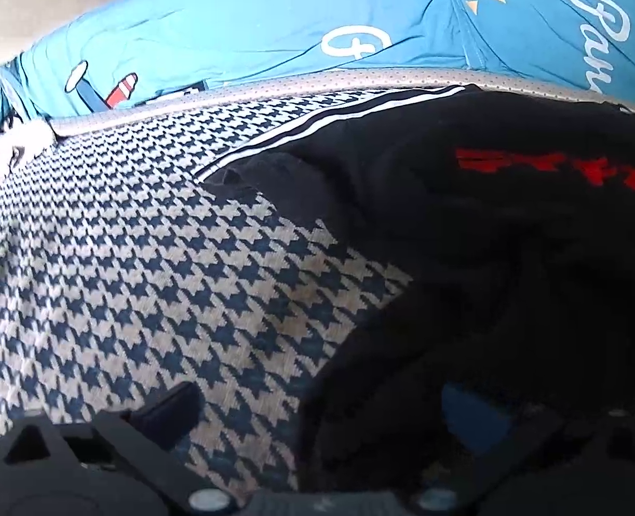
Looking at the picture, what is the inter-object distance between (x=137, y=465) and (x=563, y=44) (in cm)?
48.6

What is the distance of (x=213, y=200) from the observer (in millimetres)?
285

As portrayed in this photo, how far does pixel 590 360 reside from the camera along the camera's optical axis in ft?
0.474

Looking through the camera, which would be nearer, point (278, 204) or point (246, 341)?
point (246, 341)

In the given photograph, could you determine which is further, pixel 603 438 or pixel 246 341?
pixel 246 341

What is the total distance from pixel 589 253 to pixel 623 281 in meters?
0.028

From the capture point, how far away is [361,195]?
9.65 inches

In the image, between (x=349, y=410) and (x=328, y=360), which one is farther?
(x=328, y=360)

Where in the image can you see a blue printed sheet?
(264, 26)

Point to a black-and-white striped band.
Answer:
(367, 111)

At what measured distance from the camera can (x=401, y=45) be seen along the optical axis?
1.219 ft

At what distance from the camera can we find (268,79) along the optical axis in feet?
1.355

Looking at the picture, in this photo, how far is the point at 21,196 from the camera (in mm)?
369

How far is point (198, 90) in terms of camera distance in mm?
437

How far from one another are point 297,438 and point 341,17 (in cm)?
40.9

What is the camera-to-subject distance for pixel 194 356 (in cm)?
19.1

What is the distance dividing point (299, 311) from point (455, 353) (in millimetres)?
82

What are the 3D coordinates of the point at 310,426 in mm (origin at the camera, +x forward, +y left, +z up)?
(152, 3, -70)

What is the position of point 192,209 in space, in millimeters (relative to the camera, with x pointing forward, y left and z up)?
(281, 94, 38)
